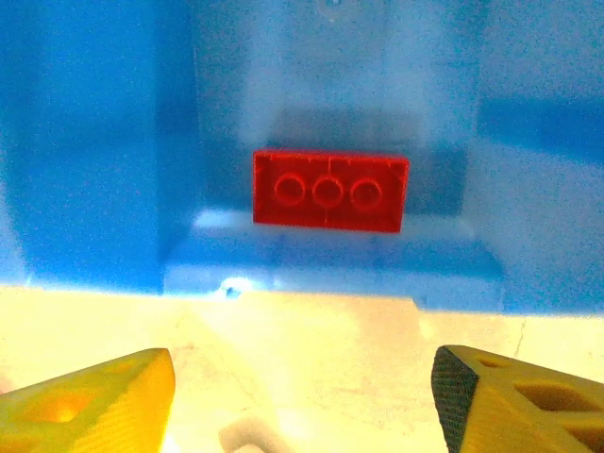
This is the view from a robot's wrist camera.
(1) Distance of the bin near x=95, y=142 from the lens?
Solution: I'd estimate 10.9 centimeters.
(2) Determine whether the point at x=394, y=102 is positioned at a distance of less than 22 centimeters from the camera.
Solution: Yes
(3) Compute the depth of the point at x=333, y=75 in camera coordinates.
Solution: Around 16.3 centimeters.
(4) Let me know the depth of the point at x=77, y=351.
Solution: Depth: 23.3 centimeters.
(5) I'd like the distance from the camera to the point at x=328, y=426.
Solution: It's about 23.2 centimeters away.
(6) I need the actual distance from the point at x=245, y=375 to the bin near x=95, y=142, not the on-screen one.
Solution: Straight line: 16.6 centimeters.
